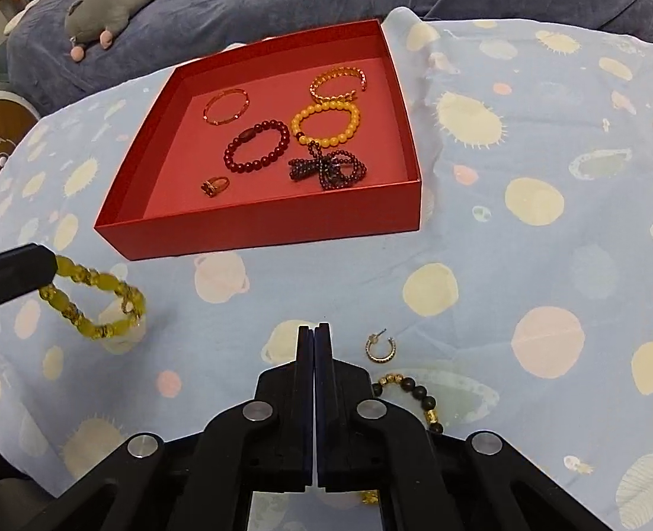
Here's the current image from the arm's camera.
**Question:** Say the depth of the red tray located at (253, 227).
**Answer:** 24.1 centimetres

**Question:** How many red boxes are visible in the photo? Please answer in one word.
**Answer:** One

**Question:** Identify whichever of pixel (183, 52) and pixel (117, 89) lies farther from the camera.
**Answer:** pixel (183, 52)

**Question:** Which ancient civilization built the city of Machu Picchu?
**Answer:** The Inca civilization

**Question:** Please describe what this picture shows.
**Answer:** A black robotic gripper is positioned over a light blue patterned cloth on which a red box of bracelets and other jewelry rests, with further pieces of jewelry outside the box.

